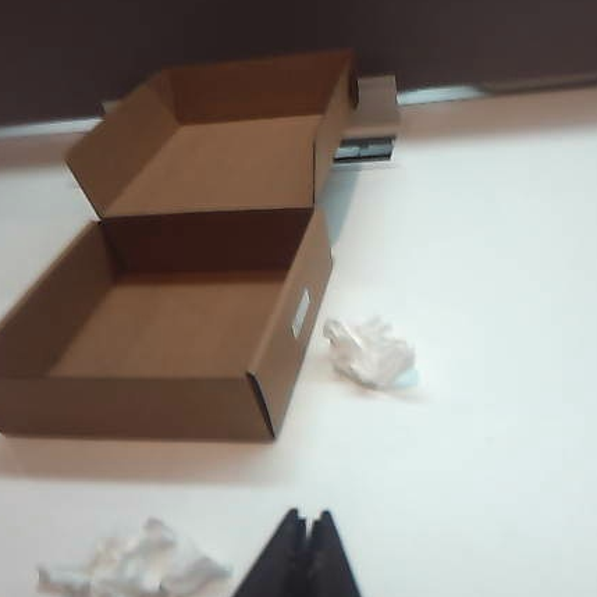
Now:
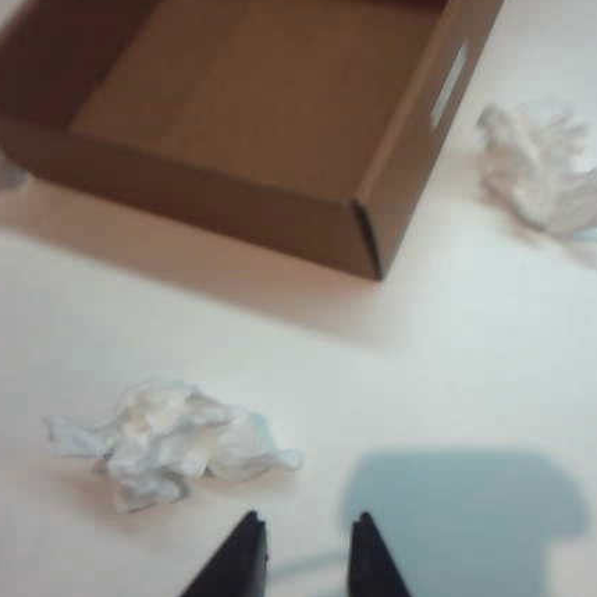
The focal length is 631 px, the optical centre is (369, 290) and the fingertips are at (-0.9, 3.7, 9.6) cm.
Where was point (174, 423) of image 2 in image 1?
[136, 545]
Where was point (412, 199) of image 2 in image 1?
[288, 385]
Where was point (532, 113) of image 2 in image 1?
[353, 318]
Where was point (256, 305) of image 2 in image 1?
[187, 479]
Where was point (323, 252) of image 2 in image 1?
[231, 428]
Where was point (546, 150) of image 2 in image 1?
[365, 338]
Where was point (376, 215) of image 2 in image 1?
[263, 385]
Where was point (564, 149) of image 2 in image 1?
[377, 337]
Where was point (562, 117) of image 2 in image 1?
[373, 319]
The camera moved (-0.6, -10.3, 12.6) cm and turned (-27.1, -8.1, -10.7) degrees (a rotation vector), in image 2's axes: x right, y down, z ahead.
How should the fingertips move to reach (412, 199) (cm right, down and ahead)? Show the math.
Same point in image 1: (288, 385)
Lens distortion: small
Without the rotation = (288, 385) rotated by (27.1, 8.1, 10.7) degrees = (389, 71)
Disparity in y = 71 - 199 = -128 px
Pixels from centre = 71 - 290 = -219 px
Depth = (focal length · move down - pixels from centre · move ahead) / disparity = (631 · (-10.3) - (-219) · 12.6) / (-128) = (-6499.3 - (-2759.4)) / (-128) = -3739.9 / (-128) = 29.2 cm
Right of the camera = (x - centre x) · depth / focal length = (412 - 369) · 29.2 / 631 = 2.0 cm
Down from the camera = (y - centre y) · depth / focal length = (199 - 290) · 29.2 / 631 = -4.2 cm
Offset = (right, down, depth) - fingertips = (2.0, -4.2, 29.2) - (-0.9, 3.7, 9.6) = (2.9, -7.9, 19.6) cm
Would the fingertips close on that exact spot? no
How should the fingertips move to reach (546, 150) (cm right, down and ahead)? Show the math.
Same point in image 1: (365, 338)
Lens distortion: small
Without the rotation = (365, 338) rotated by (27.1, 8.1, 10.7) degrees = (480, 33)
Disparity in y = 33 - 150 = -117 px
Pixels from centre = 33 - 290 = -257 px
Depth = (focal length · move down - pixels from centre · move ahead) / disparity = (631 · (-10.3) - (-257) · 12.6) / (-117) = (-6499.3 - (-3238.2)) / (-117) = -3261.1 / (-117) = 27.9 cm
Right of the camera = (x - centre x) · depth / focal length = (546 - 369) · 27.9 / 631 = 7.8 cm
Down from the camera = (y - centre y) · depth / focal length = (150 - 290) · 27.9 / 631 = -6.2 cm
Offset = (right, down, depth) - fingertips = (7.8, -6.2, 27.9) - (-0.9, 3.7, 9.6) = (8.7, -9.9, 18.3) cm
Would the fingertips close on that exact spot? no
